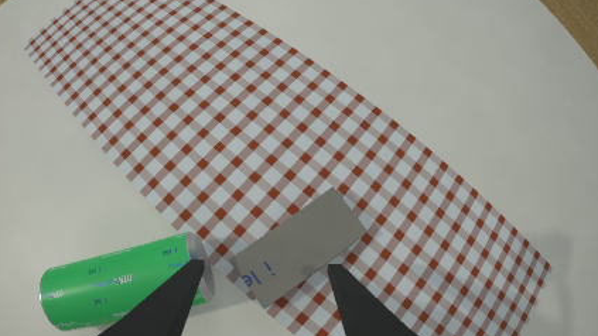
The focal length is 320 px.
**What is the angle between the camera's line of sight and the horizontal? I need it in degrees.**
roughly 70°

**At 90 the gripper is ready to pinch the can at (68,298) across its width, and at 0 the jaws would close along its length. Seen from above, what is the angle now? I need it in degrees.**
roughly 19°

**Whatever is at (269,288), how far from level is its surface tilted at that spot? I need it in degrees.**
roughly 0°

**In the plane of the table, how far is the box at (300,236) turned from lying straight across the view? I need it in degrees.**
roughly 37°

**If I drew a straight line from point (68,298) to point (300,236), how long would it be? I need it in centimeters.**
roughly 18 centimeters

